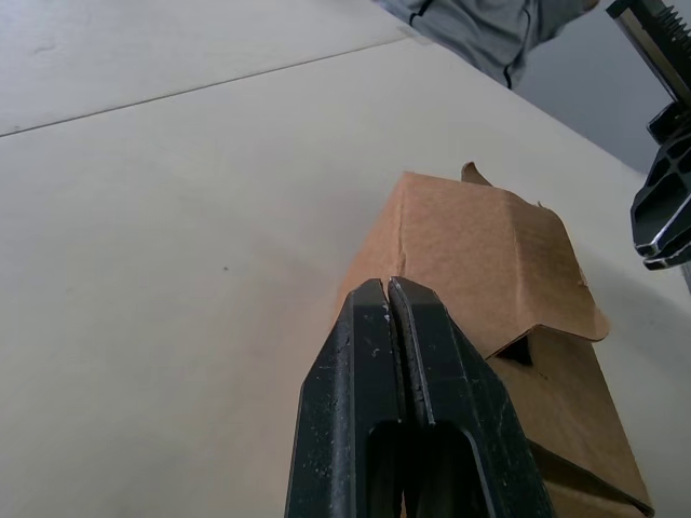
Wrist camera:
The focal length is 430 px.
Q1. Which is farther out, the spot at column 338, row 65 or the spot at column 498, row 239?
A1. The spot at column 338, row 65 is further away.

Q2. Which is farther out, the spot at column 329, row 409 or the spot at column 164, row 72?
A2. The spot at column 164, row 72 is further away.

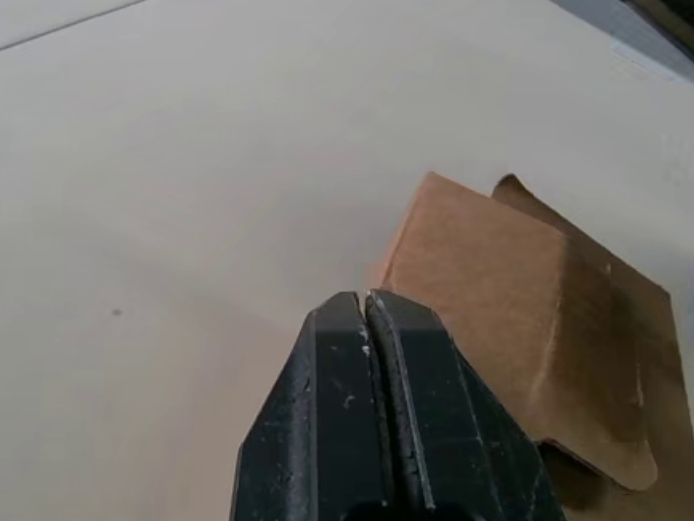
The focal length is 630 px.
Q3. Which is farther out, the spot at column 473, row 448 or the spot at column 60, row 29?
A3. The spot at column 60, row 29 is further away.

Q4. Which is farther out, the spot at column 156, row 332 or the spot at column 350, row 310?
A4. The spot at column 156, row 332 is further away.

